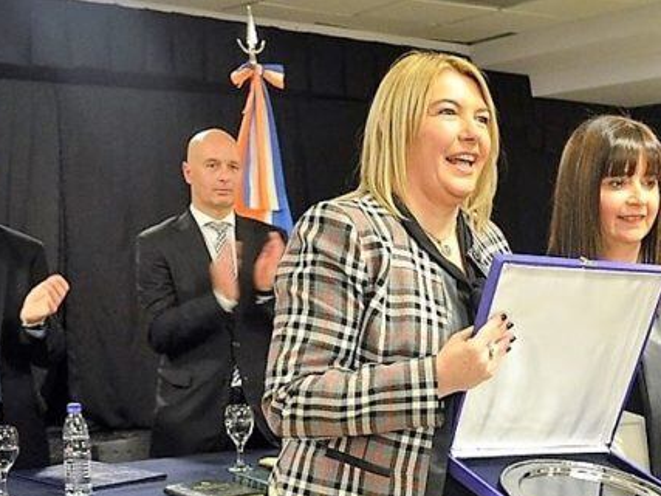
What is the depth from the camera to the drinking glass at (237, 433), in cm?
267.0
